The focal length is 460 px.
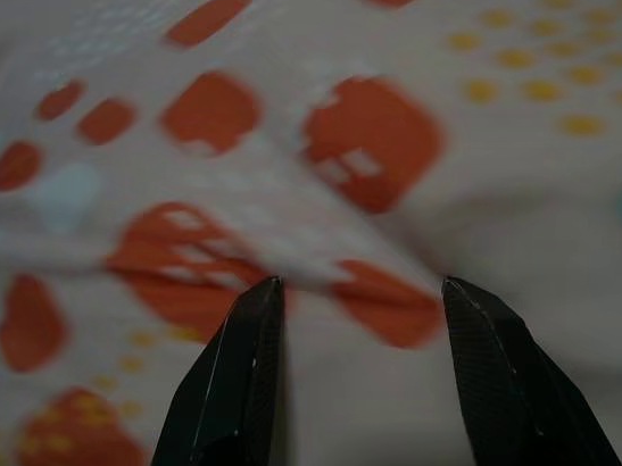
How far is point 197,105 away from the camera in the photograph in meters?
0.13

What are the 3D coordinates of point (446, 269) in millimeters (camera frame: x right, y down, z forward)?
(34, 9, 113)

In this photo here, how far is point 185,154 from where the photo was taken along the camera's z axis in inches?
4.95

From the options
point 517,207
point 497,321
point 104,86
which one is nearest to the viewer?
point 497,321

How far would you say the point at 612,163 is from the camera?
0.305ft

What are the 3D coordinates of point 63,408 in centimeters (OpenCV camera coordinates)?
(-6.4, 4.5, 12.0)

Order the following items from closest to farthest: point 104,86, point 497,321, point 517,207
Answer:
point 497,321
point 517,207
point 104,86

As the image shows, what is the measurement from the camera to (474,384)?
9.1 centimetres

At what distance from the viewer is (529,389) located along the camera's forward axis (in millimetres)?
74

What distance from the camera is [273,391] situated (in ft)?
0.32

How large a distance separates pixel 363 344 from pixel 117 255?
0.07 meters

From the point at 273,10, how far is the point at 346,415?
0.372ft

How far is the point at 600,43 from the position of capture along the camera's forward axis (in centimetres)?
10.5

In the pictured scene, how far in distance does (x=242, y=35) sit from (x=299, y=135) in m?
0.04

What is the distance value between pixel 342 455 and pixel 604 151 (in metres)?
0.09

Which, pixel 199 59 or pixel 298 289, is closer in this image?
pixel 298 289

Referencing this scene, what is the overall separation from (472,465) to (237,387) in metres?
0.05

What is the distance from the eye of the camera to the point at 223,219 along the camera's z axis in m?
0.12

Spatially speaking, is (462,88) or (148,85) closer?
(462,88)

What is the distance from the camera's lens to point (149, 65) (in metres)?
0.15

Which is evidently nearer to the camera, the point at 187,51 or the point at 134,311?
the point at 134,311

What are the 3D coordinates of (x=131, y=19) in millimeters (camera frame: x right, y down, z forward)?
(-69, -82, 177)

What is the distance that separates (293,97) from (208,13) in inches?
2.13
